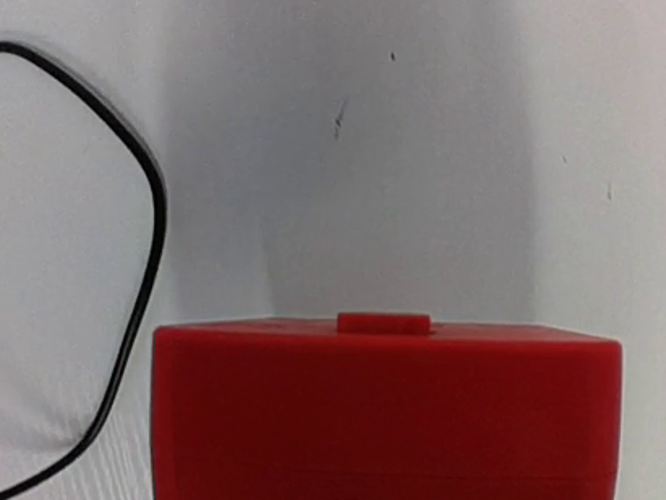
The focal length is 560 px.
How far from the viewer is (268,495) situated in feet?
0.20

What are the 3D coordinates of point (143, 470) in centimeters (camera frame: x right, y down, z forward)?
(-6.5, 7.3, 17.1)

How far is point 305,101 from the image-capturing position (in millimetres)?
163

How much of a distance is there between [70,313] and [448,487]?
14.6 cm

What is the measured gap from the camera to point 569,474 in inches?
2.25

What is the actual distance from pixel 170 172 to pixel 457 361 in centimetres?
12.7

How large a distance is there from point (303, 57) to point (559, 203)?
9.2 centimetres

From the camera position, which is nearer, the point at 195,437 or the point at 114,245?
the point at 195,437

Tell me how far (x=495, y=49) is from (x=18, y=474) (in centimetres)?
22.0

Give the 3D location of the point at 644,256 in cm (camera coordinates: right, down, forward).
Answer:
(10.5, 0.1, 16.9)

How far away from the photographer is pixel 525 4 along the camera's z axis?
16.2 centimetres

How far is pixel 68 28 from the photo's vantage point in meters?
0.16

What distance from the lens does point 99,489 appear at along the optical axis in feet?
0.56

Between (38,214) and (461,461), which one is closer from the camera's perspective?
(461,461)

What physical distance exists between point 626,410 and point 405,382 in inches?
6.05

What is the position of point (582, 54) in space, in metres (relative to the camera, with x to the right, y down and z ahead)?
(0.081, -0.066, 0.163)

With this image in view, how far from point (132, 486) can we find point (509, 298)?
0.465ft

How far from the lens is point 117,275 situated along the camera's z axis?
0.545 ft

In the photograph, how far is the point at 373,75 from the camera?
0.16m

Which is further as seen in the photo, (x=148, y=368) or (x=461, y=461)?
(x=148, y=368)

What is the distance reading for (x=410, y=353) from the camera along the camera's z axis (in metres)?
0.06
